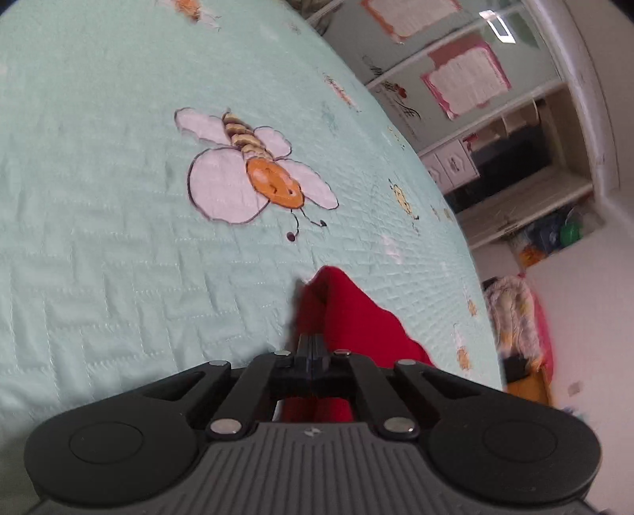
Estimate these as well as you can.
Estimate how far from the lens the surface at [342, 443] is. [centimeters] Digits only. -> 5.8
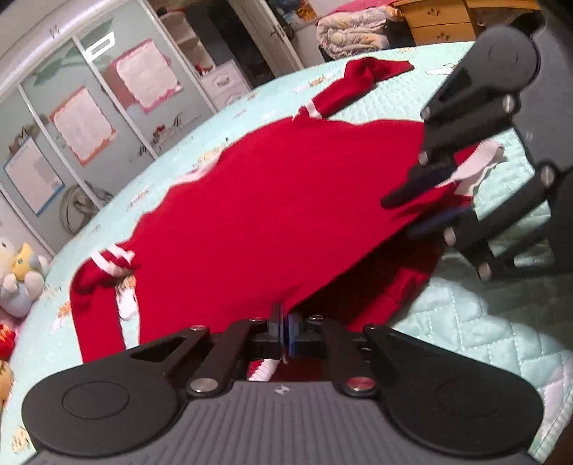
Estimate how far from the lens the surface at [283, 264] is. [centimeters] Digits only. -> 21.3
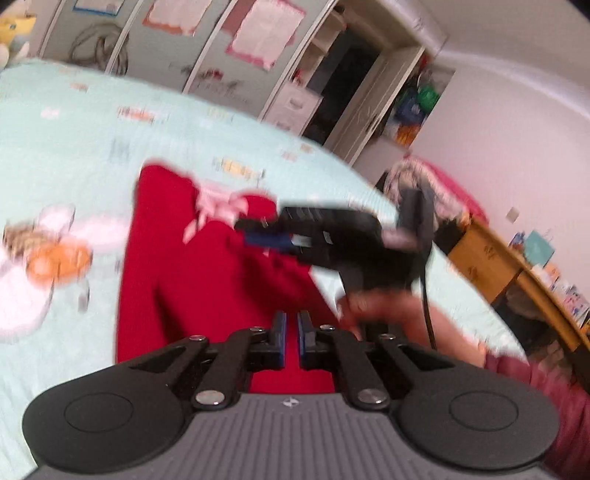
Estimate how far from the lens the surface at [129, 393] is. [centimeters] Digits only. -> 5.6
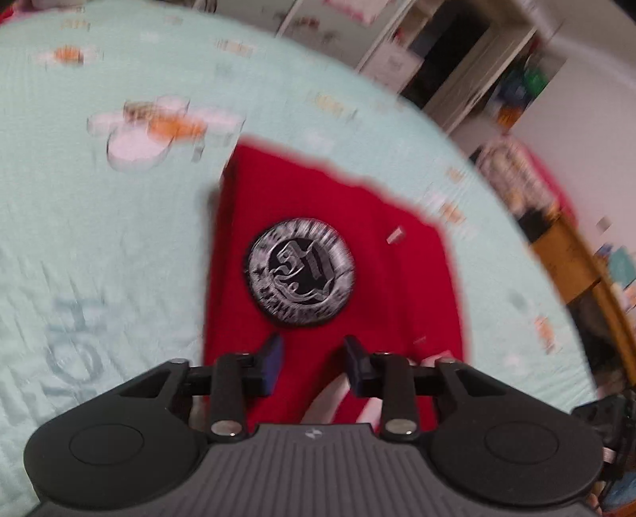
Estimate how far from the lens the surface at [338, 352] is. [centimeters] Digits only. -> 14.9
